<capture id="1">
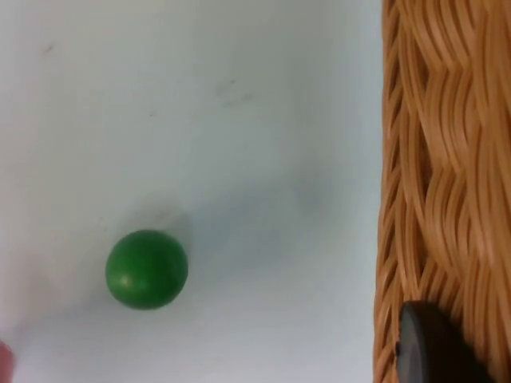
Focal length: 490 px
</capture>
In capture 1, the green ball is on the left.
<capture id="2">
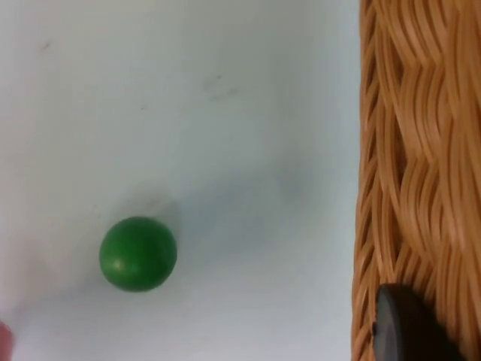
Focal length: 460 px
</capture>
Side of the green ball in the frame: left.
